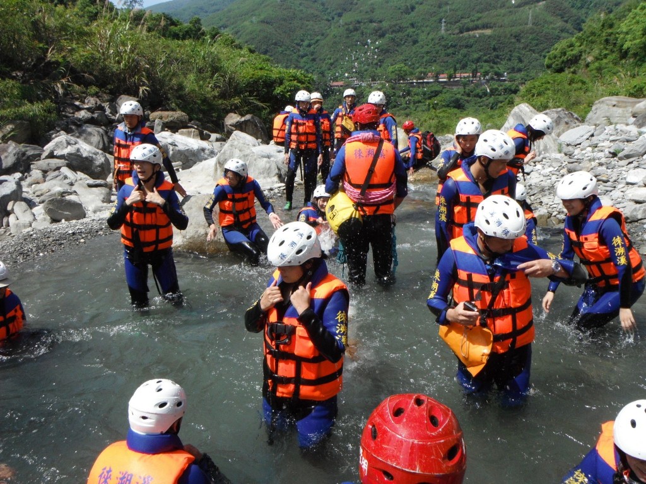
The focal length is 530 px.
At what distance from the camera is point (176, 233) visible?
8.99 m

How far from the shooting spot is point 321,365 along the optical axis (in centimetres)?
319

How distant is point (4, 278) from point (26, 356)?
1.05 metres

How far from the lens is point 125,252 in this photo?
5746 millimetres

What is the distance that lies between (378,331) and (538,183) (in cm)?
820

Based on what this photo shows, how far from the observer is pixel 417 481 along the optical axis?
1.78 metres

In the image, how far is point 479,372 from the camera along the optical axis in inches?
138

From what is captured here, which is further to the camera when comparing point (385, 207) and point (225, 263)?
point (225, 263)

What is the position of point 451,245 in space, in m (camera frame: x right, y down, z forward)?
(0.87, 0.02, 3.56)

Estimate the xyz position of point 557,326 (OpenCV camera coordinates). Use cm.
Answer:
(264, 95, 593)

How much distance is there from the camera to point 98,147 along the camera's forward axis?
45.8 feet

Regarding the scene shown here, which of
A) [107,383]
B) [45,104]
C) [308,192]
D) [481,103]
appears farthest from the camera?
[481,103]

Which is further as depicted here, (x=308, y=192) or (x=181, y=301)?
(x=308, y=192)

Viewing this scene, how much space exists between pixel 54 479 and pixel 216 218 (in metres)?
5.62

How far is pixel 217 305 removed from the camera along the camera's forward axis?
6.74 m

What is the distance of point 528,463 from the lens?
12.8 feet

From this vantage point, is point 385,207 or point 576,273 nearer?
point 576,273

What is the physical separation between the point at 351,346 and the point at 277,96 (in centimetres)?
1751

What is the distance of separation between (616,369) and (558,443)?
141 cm

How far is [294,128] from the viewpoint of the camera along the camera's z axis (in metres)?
10.5

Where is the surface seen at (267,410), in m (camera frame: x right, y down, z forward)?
(-0.37, 1.12, 3.49)

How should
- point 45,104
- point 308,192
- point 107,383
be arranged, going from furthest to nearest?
1. point 45,104
2. point 308,192
3. point 107,383

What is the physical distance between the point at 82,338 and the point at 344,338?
13.1 ft
